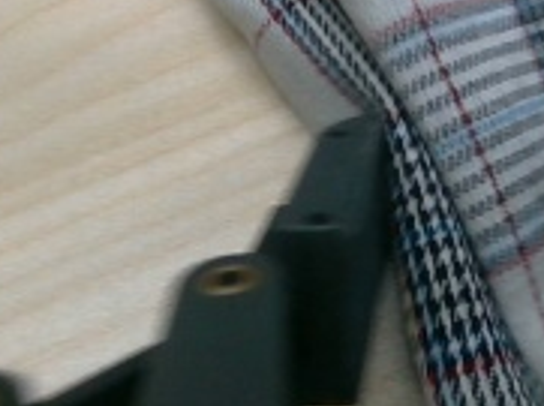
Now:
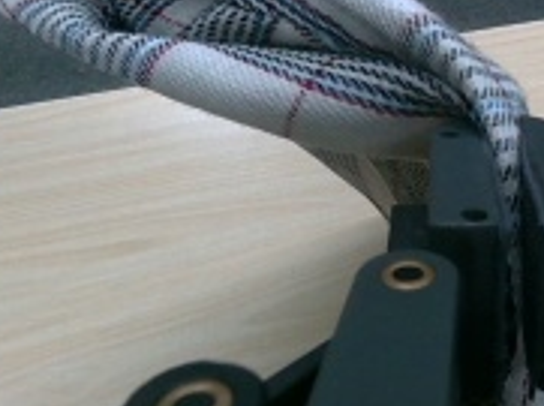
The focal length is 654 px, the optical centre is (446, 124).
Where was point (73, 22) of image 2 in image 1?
moved
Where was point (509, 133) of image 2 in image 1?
moved
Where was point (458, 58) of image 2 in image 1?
moved
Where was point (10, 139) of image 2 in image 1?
out of view
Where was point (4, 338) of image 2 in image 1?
out of view
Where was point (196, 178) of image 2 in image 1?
out of view
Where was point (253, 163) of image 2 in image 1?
out of view
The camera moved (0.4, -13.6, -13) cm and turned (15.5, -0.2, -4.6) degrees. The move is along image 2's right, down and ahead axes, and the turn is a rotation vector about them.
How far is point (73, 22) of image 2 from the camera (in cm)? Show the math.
Same point in image 1: it moved, so can't triangulate
Estimated depth ≈ 12.5 cm
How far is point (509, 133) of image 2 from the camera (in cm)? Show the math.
Same point in image 1: it moved, so can't triangulate
Estimated depth ≈ 10.8 cm
